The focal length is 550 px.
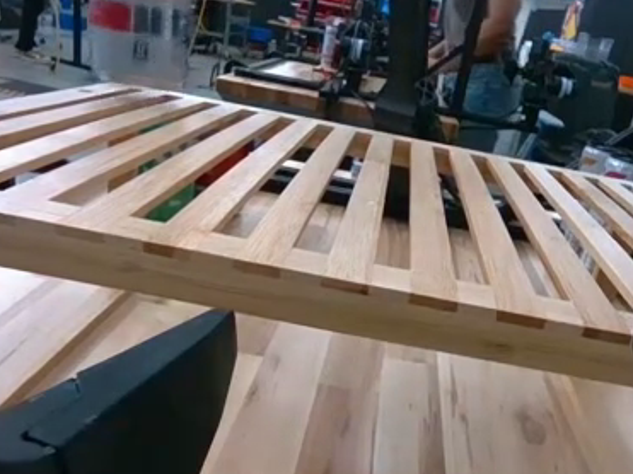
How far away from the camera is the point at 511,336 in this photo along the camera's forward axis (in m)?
0.164

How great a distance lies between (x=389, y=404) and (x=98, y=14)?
0.305 m

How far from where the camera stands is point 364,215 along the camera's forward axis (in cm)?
22.6

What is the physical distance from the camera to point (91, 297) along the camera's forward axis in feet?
1.501

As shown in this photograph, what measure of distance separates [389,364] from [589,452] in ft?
0.508

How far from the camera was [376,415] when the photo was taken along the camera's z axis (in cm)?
37.0

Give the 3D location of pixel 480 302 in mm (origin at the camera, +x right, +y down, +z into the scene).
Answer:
(50, 20, 164)

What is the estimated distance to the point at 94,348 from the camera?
1.318 feet

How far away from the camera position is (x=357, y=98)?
6.158 feet

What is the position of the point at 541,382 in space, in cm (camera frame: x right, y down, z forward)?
(18.0, 11.7, 42.1)

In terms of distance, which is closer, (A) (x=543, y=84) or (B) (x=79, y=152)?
(B) (x=79, y=152)

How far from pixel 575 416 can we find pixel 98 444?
400mm

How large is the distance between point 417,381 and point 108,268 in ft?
0.942

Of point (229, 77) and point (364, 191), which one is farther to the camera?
point (229, 77)

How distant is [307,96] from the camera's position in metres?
1.842

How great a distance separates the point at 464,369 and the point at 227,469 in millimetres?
203

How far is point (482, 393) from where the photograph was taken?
0.403 m

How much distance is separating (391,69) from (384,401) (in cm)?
42.4

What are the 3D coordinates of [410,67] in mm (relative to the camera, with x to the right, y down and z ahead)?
(113, -203, 651)

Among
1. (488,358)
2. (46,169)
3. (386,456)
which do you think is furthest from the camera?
(386,456)

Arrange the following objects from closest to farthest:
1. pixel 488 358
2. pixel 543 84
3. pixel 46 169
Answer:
1. pixel 488 358
2. pixel 46 169
3. pixel 543 84

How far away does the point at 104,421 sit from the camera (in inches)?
2.75
